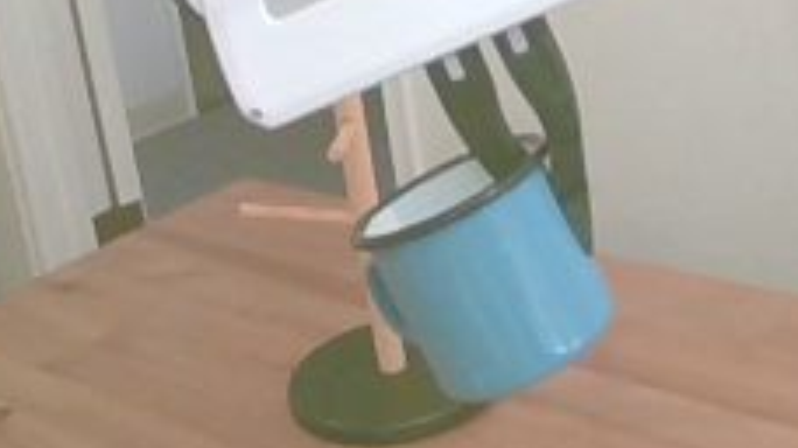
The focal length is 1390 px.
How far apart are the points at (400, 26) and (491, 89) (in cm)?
4.4
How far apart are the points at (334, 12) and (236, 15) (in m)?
0.04
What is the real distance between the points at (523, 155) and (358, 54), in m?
0.08
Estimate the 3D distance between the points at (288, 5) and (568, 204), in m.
0.14
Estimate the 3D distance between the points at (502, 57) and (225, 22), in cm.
10.9
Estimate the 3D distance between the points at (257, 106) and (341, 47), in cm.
4.3
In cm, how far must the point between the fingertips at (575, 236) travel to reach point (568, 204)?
2.1
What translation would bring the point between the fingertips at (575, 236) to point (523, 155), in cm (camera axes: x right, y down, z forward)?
-2.2, -3.4, -1.7
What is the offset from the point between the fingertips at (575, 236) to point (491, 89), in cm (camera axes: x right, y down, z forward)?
-3.5, -6.1, -2.2
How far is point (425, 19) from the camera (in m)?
0.53
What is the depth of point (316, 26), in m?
0.54
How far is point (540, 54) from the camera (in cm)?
53.9
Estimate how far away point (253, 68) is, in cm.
54.6
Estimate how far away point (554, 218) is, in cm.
55.5
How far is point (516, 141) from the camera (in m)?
0.55
